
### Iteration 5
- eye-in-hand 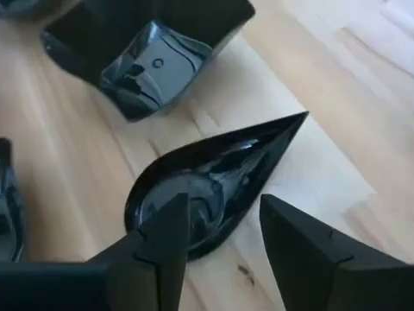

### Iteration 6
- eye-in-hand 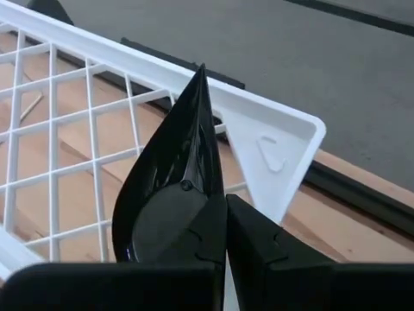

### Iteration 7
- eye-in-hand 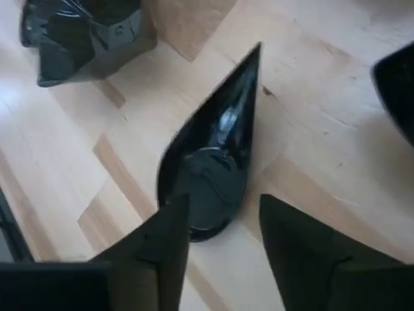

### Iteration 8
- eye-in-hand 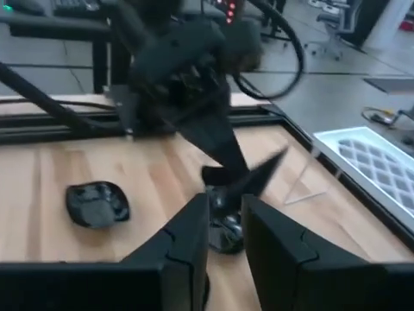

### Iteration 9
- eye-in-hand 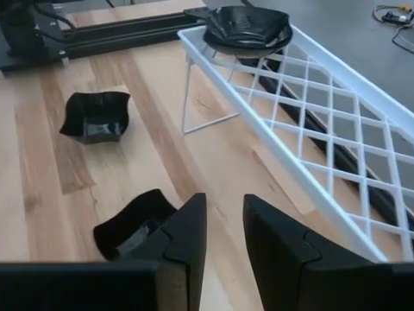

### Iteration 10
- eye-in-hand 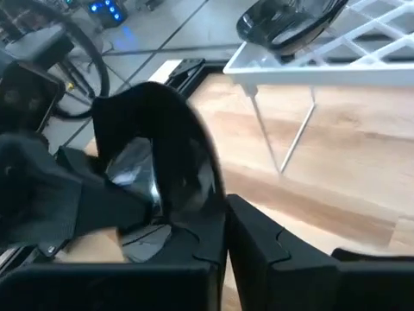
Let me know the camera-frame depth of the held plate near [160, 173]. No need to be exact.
13cm
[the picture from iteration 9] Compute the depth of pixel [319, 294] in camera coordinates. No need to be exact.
5cm
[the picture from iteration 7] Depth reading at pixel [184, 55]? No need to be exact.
16cm
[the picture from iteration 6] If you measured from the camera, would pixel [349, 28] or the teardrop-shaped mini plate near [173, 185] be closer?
the teardrop-shaped mini plate near [173, 185]
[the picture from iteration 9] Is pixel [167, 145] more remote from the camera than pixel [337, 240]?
yes
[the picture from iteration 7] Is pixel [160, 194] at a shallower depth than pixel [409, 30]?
no
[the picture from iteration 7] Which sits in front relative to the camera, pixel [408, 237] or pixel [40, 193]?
pixel [408, 237]
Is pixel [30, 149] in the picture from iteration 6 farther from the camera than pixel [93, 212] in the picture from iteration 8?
no
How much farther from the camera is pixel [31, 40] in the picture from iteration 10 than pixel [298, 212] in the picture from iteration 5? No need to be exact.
89cm
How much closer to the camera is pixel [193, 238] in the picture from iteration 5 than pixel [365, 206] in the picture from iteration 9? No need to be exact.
7cm
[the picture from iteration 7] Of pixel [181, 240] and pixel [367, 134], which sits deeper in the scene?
pixel [367, 134]
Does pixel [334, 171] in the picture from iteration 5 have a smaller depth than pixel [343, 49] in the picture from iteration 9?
yes
